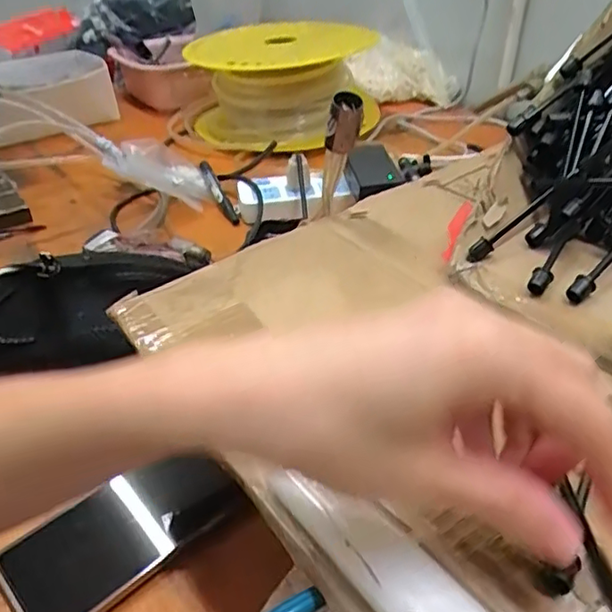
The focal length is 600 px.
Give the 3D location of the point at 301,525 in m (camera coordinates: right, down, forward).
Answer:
(-0.002, 0.082, 0.225)

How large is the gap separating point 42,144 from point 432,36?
0.693 metres

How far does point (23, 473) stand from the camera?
20.1 centimetres

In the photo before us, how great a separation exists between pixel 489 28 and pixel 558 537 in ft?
3.218

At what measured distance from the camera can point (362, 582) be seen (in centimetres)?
19.7

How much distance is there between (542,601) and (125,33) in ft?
4.456

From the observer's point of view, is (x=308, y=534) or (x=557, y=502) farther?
(x=308, y=534)

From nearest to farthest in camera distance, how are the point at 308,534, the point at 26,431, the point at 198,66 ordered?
the point at 26,431 < the point at 308,534 < the point at 198,66

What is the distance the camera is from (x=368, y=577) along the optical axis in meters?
0.197

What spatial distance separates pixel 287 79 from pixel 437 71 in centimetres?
33.6

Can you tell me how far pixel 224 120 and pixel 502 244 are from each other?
0.740 meters

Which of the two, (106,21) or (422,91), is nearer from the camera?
(422,91)

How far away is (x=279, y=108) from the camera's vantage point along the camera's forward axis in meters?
0.922

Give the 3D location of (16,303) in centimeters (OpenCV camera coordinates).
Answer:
(-24.3, -0.2, 50.4)

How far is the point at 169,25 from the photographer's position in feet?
4.361

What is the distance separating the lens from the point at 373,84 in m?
1.096

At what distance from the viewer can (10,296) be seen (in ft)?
1.613

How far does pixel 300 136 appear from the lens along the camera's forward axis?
3.051ft

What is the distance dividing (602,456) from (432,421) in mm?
50

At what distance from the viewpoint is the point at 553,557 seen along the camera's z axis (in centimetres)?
17.7

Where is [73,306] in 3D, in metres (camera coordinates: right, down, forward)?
(-0.203, 0.000, 0.523)

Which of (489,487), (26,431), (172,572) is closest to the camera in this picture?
(489,487)
